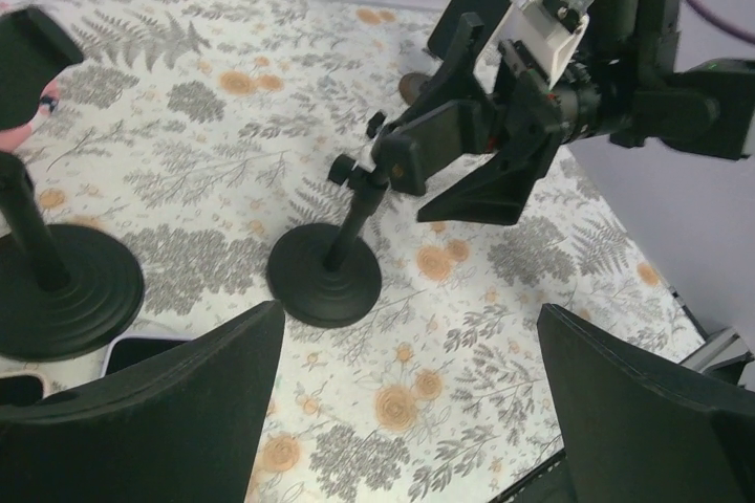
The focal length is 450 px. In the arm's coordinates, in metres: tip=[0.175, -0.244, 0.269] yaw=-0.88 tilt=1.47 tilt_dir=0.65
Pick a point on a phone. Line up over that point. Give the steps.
Phone: pixel (134, 348)
Going straight down, the gripper lands at: (278, 452)
Gap right in the image ≈ -0.119 m
Gap up in the image ≈ 0.062 m
Image right, in the arm's axes = (cos(yaw), sin(yaw)) = (cos(-0.88), sin(-0.88)) = (0.637, -0.771)
Image up, in the arm's axes = (-sin(yaw), cos(yaw)) = (0.771, 0.637)
Move = gap right · image right + gap up · image up = -0.119 · (0.637, -0.771) + 0.062 · (0.771, 0.637) = (-0.028, 0.131) m
Target = tip + move = (0.175, -0.244) + (-0.028, 0.131) = (0.147, -0.113) m
Length of the move = √((-0.028)² + 0.131²) = 0.134 m
Lined up already (within 0.02 m)? 0.134 ≥ 0.02, so no
